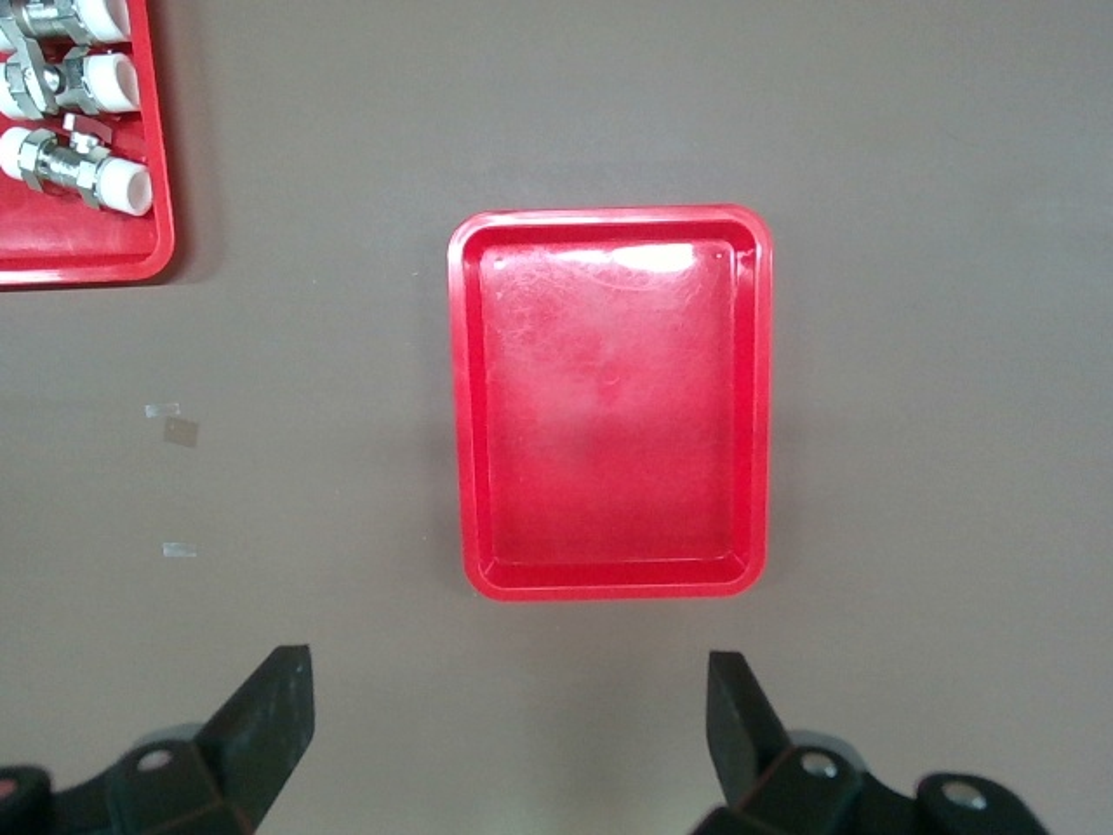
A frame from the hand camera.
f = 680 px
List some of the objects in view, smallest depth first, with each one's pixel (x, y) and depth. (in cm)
metal ball valve: [32, 87], 49.9 cm
metal ball valve: [84, 164], 52.0 cm
red plastic tray: [44, 239], 57.0 cm
red plastic tray: [613, 366], 58.8 cm

